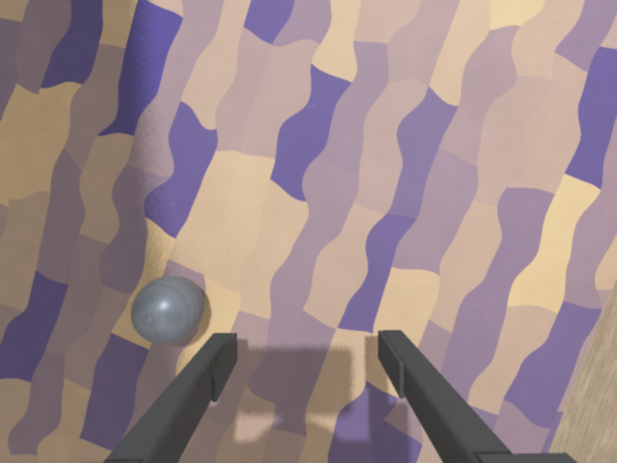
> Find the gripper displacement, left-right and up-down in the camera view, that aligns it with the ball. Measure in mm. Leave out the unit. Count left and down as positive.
76, -19
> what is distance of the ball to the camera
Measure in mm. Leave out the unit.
140
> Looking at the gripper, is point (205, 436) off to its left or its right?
left
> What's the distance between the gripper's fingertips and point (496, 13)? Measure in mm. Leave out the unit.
232
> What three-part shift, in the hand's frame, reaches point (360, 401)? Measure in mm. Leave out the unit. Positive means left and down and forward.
-35, 54, 32
